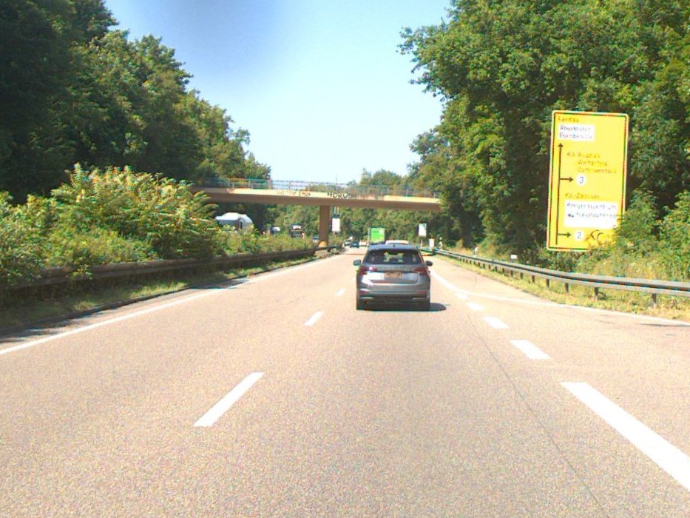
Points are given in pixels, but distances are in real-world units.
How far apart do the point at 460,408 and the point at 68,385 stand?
424 cm

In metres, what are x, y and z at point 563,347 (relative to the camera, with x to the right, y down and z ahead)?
(3.27, 1.26, 17.78)

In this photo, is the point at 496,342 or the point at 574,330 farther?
the point at 574,330

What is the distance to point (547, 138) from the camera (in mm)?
49666

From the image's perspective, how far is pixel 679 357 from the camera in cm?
1630

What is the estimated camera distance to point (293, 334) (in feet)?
64.2

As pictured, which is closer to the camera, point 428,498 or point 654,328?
point 428,498

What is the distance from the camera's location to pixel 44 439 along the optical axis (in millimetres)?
9337

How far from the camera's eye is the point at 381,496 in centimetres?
721

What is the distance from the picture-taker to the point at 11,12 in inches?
2892

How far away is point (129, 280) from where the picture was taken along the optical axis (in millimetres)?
31982

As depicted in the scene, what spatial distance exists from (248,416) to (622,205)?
38.2 metres

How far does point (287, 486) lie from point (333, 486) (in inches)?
12.4

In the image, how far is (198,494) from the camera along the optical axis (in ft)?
23.8

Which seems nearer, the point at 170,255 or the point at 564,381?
the point at 564,381

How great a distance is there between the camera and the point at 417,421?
10.3m

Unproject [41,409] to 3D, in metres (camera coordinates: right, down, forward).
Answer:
(-2.69, 1.27, 10.85)

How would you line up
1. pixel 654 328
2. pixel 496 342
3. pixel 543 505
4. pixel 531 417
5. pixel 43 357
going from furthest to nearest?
pixel 654 328 > pixel 496 342 > pixel 43 357 > pixel 531 417 > pixel 543 505

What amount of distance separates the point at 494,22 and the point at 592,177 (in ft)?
25.0

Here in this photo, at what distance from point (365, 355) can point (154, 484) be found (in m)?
8.76

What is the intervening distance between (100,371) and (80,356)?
1.72m

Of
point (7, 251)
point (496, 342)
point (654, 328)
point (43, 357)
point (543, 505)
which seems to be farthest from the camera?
point (654, 328)

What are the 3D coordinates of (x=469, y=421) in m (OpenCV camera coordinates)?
(1.08, 1.34, 10.30)
